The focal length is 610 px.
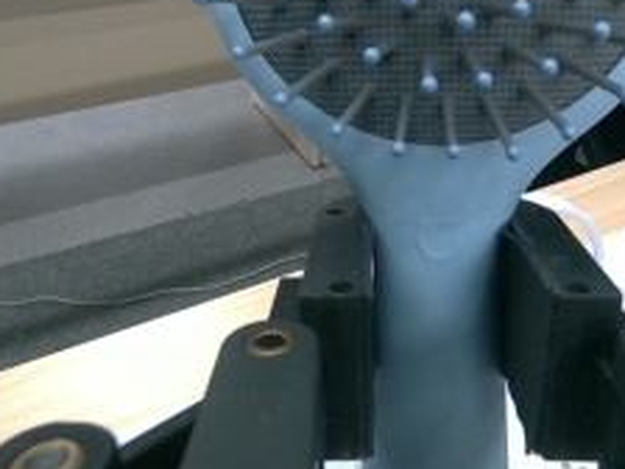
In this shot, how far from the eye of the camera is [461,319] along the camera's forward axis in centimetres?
9.1

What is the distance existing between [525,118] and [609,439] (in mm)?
42

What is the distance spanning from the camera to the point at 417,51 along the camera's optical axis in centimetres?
8.0

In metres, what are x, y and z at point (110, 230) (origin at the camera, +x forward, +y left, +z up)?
(1.717, 0.542, 0.014)

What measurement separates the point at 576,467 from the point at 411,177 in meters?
0.271

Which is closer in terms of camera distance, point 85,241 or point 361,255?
point 361,255

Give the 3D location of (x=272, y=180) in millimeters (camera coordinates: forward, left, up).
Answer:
(1884, 119, 169)

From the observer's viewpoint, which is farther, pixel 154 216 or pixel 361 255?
pixel 154 216

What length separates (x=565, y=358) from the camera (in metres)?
0.074

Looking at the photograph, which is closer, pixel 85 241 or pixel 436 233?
pixel 436 233

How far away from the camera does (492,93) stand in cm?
7.9

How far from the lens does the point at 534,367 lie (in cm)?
7.9

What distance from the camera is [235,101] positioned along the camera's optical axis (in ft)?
7.719

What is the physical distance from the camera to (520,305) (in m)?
0.084

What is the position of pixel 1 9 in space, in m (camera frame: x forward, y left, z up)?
(1.359, 0.664, 0.485)

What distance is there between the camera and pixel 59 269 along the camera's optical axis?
159.8 centimetres

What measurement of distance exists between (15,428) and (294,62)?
1.192 ft

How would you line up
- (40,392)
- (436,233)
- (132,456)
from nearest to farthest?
(132,456)
(436,233)
(40,392)

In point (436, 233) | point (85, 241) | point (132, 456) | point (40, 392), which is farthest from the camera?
point (85, 241)

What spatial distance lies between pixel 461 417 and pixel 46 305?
5.070ft

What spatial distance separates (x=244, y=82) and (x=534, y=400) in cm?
251.3

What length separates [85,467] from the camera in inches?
2.32

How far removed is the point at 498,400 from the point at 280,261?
4.862 ft
